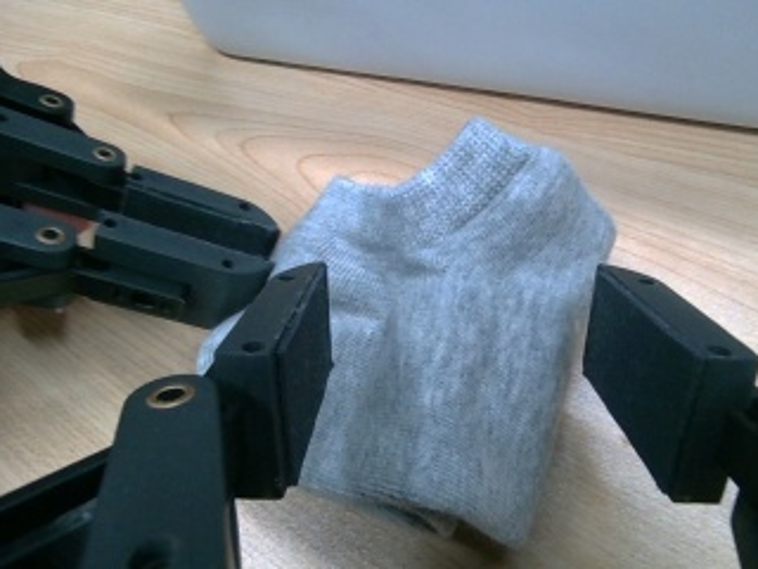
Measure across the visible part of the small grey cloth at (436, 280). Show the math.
Actual span: about 6.9 cm
Endpoints: (367, 503), (485, 123)
Apparent span = sqrt((485 - 367)^2 + (503 - 123)^2) = 398 px
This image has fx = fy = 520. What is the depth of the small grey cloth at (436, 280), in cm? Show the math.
Distance from the camera = focal length * actual span / apparent span = 520 * 6.9 / 398 = 9.0 cm
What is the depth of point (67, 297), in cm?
11.6
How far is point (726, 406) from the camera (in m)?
0.067
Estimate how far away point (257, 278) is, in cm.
12.5
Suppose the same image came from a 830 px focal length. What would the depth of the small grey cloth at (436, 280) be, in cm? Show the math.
Distance from the camera = focal length * actual span / apparent span = 830 * 6.9 / 398 = 14.4 cm
